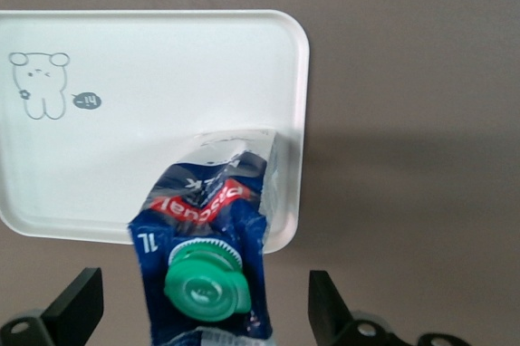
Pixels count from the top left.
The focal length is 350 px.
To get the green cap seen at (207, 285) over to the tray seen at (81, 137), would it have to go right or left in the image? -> left
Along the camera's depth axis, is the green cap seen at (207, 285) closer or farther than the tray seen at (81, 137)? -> closer
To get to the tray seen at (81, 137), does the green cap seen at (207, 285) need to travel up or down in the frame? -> up
